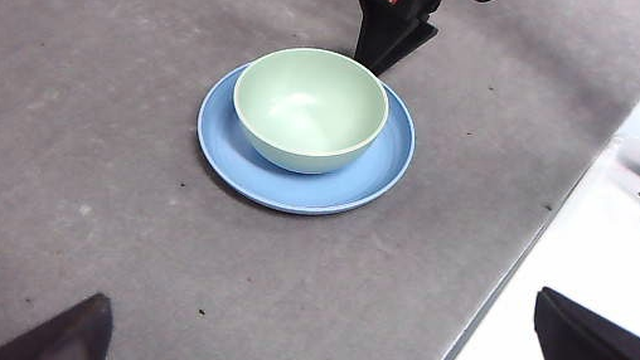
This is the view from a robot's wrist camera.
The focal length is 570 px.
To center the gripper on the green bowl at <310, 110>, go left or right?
left
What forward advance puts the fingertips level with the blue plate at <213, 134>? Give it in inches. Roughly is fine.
16
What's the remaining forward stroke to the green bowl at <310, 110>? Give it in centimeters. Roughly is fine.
44
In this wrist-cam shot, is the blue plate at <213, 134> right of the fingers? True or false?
False.
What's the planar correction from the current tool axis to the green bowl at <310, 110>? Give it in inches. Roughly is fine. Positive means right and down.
[-1, 3]
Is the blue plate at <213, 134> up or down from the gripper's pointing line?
down
